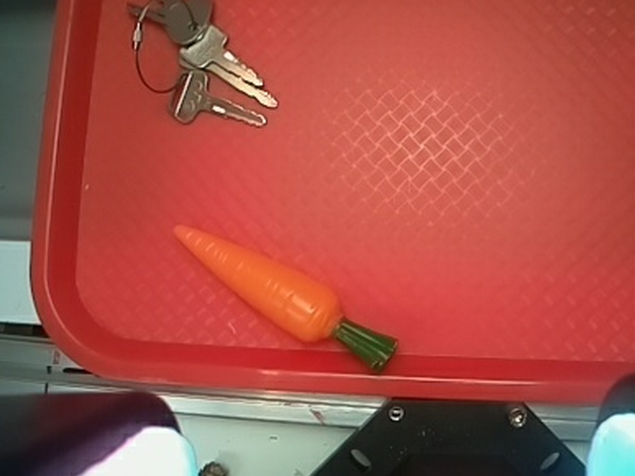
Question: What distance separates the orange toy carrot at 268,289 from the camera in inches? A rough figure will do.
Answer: 11 inches

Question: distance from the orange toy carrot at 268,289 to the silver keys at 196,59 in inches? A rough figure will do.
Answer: 5 inches

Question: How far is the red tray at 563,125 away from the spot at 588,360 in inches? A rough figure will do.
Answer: 5 inches

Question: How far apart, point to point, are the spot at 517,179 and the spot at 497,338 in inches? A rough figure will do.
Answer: 3 inches

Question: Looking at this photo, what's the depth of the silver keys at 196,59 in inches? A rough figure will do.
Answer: 12 inches

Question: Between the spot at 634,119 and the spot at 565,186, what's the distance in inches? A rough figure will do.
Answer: 2 inches

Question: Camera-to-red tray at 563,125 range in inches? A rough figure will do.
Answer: 11 inches

